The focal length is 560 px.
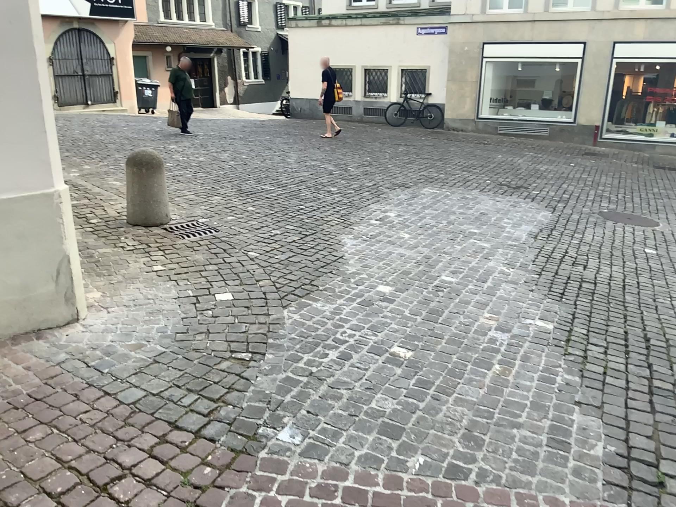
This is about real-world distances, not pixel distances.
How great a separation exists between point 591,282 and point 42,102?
4237mm

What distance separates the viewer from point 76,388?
2549 millimetres

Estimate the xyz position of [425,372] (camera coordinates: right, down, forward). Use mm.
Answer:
(487, 622, 2939)

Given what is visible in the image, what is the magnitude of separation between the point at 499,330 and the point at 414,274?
1.00 metres

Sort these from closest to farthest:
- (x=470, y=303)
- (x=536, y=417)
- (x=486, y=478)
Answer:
(x=486, y=478) < (x=536, y=417) < (x=470, y=303)

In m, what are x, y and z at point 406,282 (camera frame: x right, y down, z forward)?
(0.56, 0.22, 4.25)

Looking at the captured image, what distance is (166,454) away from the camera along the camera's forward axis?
85.3 inches

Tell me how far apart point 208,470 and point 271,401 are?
0.52 m

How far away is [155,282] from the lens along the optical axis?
3.88 m

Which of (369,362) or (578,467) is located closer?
(578,467)

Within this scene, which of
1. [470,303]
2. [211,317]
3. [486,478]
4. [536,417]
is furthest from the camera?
[470,303]

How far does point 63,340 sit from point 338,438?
163 centimetres

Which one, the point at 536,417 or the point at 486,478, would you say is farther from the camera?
the point at 536,417

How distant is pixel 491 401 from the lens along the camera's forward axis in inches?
107

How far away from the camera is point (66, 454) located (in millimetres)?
2119

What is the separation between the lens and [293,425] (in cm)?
240

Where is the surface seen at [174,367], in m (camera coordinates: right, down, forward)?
(-0.79, 0.57, 2.80)

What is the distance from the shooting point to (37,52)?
8.99 feet

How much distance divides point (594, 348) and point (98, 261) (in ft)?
11.5

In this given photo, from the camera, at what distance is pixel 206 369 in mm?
2793

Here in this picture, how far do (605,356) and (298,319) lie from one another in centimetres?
184

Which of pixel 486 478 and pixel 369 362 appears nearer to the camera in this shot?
pixel 486 478

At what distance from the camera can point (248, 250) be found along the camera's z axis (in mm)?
4688
